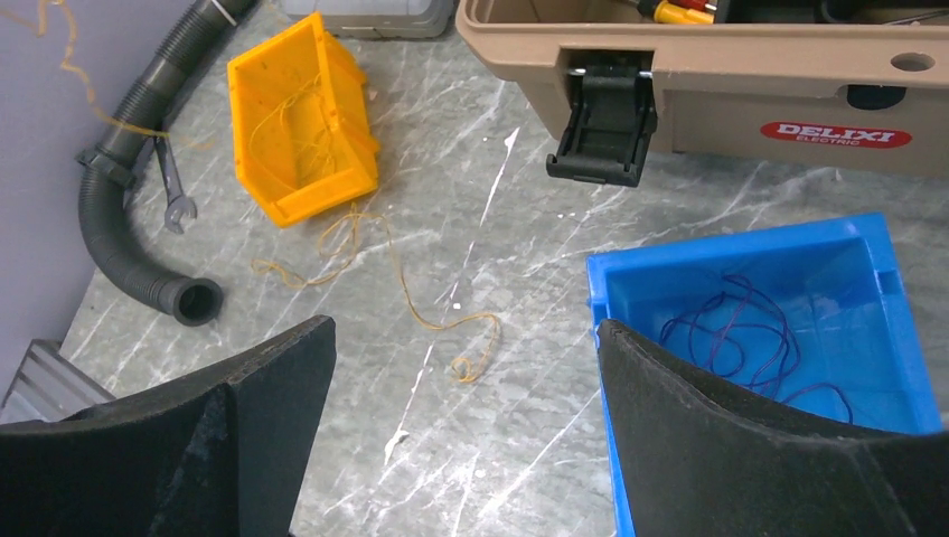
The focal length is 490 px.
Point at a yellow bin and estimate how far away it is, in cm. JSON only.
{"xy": [304, 142], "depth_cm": 54.6}
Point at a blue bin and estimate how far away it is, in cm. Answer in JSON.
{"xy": [821, 263], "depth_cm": 28.4}
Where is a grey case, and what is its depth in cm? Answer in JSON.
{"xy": [390, 25], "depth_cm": 50.3}
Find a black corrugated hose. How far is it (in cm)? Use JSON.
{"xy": [186, 297], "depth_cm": 51.9}
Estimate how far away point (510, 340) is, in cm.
41.6
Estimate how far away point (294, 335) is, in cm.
12.2
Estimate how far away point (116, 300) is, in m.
0.610
